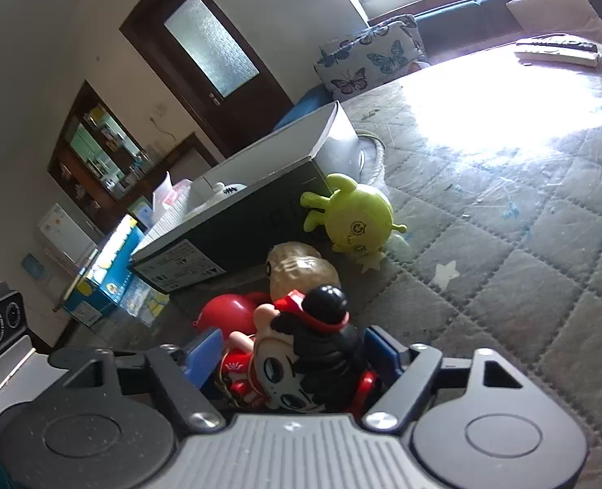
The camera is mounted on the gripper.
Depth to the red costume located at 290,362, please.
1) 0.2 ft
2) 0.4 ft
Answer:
2) 0.4 ft
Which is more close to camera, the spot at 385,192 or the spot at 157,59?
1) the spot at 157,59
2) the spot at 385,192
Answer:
2) the spot at 385,192
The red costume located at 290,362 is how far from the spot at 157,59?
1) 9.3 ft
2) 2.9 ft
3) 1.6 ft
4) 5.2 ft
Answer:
1) 9.3 ft
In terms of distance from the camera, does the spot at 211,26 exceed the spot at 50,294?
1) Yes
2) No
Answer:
2) No
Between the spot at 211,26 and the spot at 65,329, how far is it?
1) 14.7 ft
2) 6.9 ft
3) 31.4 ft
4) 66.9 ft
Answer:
1) 14.7 ft
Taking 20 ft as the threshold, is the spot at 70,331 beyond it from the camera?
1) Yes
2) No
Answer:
2) No
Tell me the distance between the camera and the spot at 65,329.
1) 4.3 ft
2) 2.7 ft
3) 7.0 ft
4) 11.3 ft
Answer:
4) 11.3 ft
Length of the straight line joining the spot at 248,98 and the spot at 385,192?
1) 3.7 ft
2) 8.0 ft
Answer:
2) 8.0 ft
